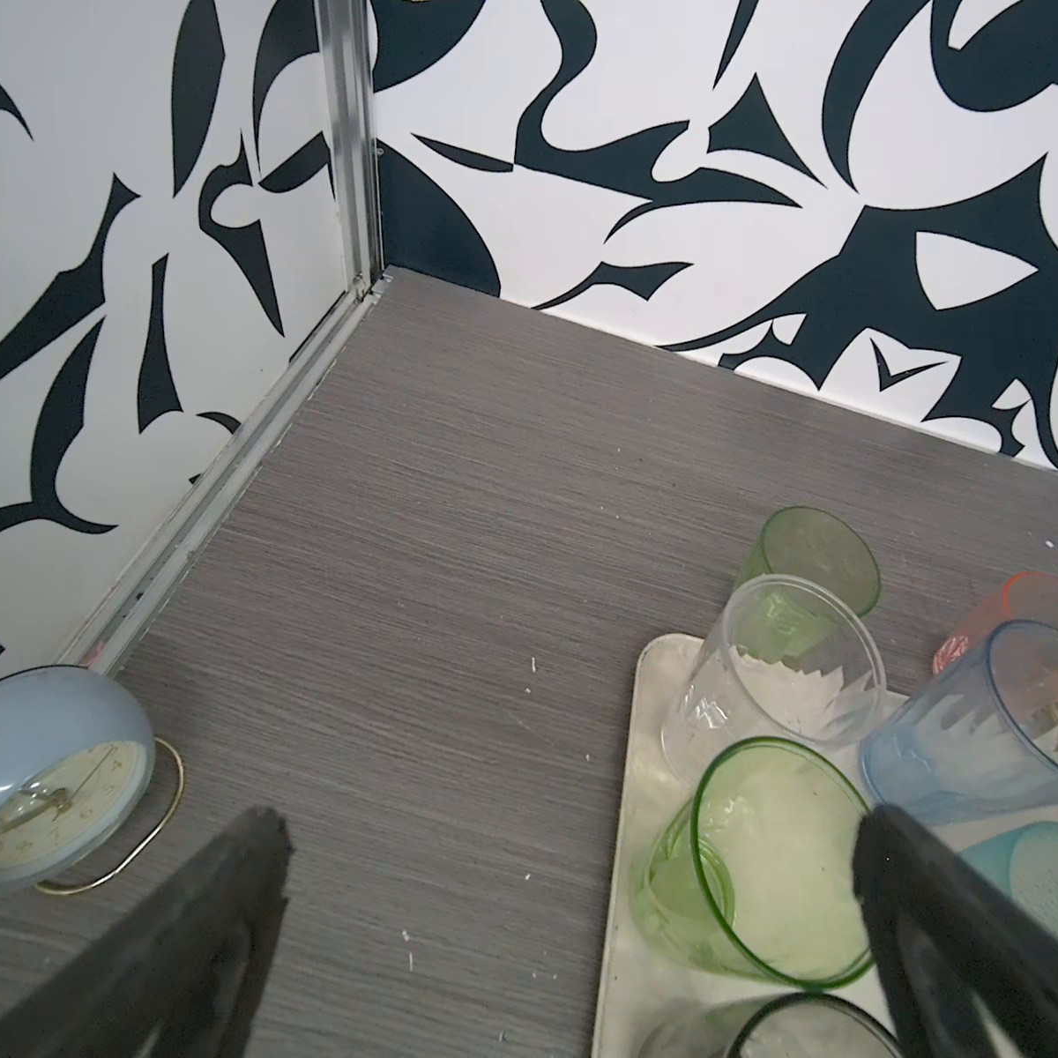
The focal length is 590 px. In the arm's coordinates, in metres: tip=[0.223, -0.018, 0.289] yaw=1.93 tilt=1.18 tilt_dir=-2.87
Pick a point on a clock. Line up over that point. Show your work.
Clock: at (25, 777)
Going straight down, the gripper lands at: (458, 982)
Error right in the image ≈ -0.190 m
Error up in the image ≈ 0.057 m
Image right, in the arm's axes = (cos(yaw), sin(yaw)) = (cos(1.93), sin(1.93)) = (-0.352, 0.936)
Image up, in the arm's axes = (-sin(yaw), cos(yaw)) = (-0.936, -0.352)
Move = error right × image right + error up × image up = -0.190 × (-0.352, 0.936) + 0.057 × (-0.936, -0.352) = (0.014, -0.198) m
Target = tip + move = (0.223, -0.018) + (0.014, -0.198) = (0.237, -0.216) m
Length of the move = √(0.014² + (-0.198)²) = 0.198 m
Lined up before moving (within 0.02 m)? 0.198 ≥ 0.02, so no
